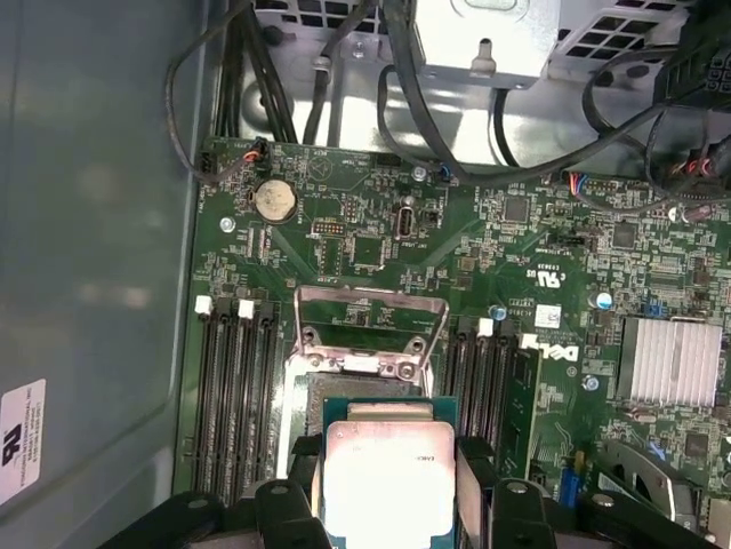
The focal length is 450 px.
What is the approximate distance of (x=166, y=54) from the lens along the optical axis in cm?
18.5

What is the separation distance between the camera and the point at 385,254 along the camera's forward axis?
0.772 feet

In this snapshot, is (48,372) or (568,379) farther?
(568,379)

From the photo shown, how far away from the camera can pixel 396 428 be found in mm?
144

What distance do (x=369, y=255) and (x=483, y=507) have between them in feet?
0.483

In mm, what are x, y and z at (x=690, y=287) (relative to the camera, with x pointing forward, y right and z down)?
(239, 174, 4)

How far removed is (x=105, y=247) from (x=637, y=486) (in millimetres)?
231

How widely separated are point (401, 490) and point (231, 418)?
123 millimetres

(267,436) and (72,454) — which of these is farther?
(267,436)

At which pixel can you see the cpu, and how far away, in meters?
(388, 474), 0.141 meters

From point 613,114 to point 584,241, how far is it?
3.23 inches

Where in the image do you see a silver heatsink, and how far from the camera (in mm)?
(674, 360), 228 mm

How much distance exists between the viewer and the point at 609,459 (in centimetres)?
21.0

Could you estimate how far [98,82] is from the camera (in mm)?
140

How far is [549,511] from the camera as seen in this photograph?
0.337ft

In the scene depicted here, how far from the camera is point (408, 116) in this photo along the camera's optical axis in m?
0.248

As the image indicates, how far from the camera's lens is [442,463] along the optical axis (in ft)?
0.467

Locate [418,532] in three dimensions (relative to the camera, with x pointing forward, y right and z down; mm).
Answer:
(145, 17, 82)
